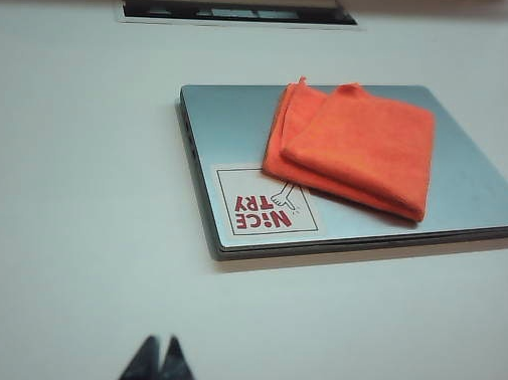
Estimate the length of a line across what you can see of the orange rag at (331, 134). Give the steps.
True span ~ 16.0 cm
Endpoints: (275, 117), (430, 165)
Apparent span = sqrt((430 - 275)**2 + (165 - 117)**2) = 162 px
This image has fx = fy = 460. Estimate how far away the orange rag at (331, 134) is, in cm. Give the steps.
Depth = focal length * true span / apparent span = 460 * 16.0 / 162 = 45.4 cm
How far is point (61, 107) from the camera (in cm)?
49.5
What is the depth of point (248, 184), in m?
0.42
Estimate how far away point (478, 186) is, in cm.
46.8
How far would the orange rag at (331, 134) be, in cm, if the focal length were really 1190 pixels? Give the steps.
Depth = focal length * true span / apparent span = 1190 * 16.0 / 162 = 117.5 cm
